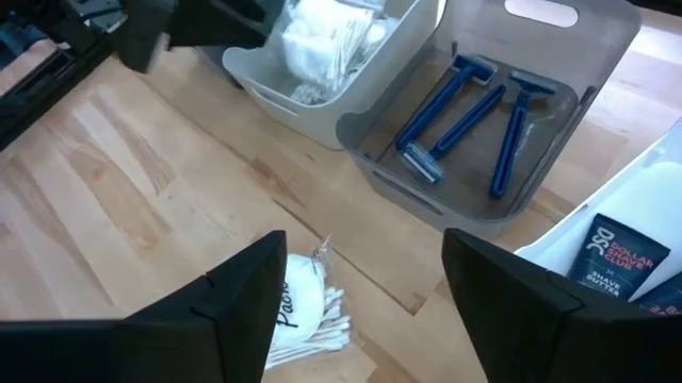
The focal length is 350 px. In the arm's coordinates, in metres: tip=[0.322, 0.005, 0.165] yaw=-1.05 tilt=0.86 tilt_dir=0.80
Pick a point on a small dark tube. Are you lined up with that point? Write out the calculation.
Small dark tube: pixel (621, 254)
Going straight down, the gripper lands at: (426, 313)
Gap right in the picture ≈ 0.134 m
Gap up in the picture ≈ 0.032 m
Picture right, in the arm's axes = (cos(yaw), sin(yaw)) = (cos(-1.05), sin(-1.05)) = (0.498, -0.867)
Picture up, in the arm's axes = (-sin(yaw), cos(yaw)) = (0.867, 0.498)
Move = gap right × picture right + gap up × picture up = 0.134 × (0.498, -0.867) + 0.032 × (0.867, 0.498) = (0.094, -0.100) m
New position = tip + move = (0.322, 0.005) + (0.094, -0.100) = (0.416, -0.095) m
Length of the move = √(0.094² + (-0.100)²) = 0.137 m
Lined up (within 0.02 m)? 0.137 ≥ 0.02, so no
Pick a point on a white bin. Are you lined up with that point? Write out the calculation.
White bin: pixel (257, 67)
Going straight down, the gripper lands at: (426, 313)
Gap right in the picture ≈ -0.145 m
Gap up in the picture ≈ 0.249 m
Picture right, in the arm's axes = (cos(yaw), sin(yaw)) = (cos(-1.05), sin(-1.05)) = (0.498, -0.867)
Picture up, in the arm's axes = (-sin(yaw), cos(yaw)) = (0.867, 0.498)
Move = gap right × picture right + gap up × picture up = -0.145 × (0.498, -0.867) + 0.249 × (0.867, 0.498) = (0.144, 0.250) m
New position = tip + move = (0.322, 0.005) + (0.144, 0.250) = (0.466, 0.255) m
Length of the move = √(0.144² + 0.250²) = 0.289 m
Lined up (within 0.02 m)? 0.289 ≥ 0.02, so no
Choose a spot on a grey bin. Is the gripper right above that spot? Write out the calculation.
Grey bin: pixel (569, 54)
Going straight down, the gripper lands at: (426, 313)
Gap right in the picture ≈ 0.142 m
Gap up in the picture ≈ 0.197 m
Picture right, in the arm's axes = (cos(yaw), sin(yaw)) = (cos(-1.05), sin(-1.05)) = (0.498, -0.867)
Picture up, in the arm's axes = (-sin(yaw), cos(yaw)) = (0.867, 0.498)
Move = gap right × picture right + gap up × picture up = 0.142 × (0.498, -0.867) + 0.197 × (0.867, 0.498) = (0.242, -0.025) m
New position = tip + move = (0.322, 0.005) + (0.242, -0.025) = (0.564, -0.020) m
Length of the move = √(0.242² + (-0.025)²) = 0.243 m
Lined up (within 0.02 m)? 0.243 ≥ 0.02, so no
